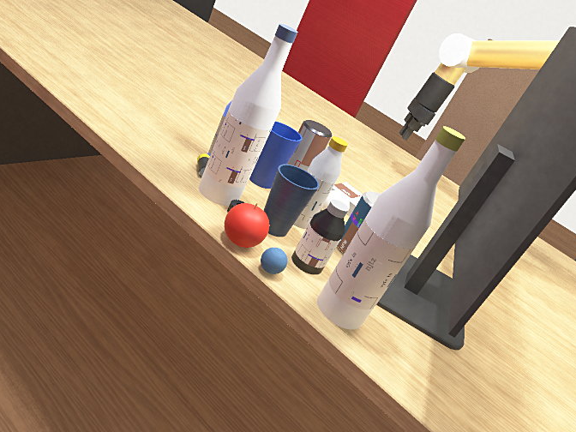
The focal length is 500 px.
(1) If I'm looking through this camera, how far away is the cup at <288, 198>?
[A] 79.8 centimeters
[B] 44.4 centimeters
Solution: [A] 79.8 centimeters
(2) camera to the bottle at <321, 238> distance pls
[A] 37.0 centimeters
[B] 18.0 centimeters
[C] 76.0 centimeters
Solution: [C] 76.0 centimeters
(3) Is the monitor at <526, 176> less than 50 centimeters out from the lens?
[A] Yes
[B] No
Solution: [B] No
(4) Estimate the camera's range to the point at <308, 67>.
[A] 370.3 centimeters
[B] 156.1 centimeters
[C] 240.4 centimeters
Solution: [C] 240.4 centimeters
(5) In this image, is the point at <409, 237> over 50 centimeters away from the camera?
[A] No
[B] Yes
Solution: [B] Yes
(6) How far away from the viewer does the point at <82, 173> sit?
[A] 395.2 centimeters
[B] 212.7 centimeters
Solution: [B] 212.7 centimeters
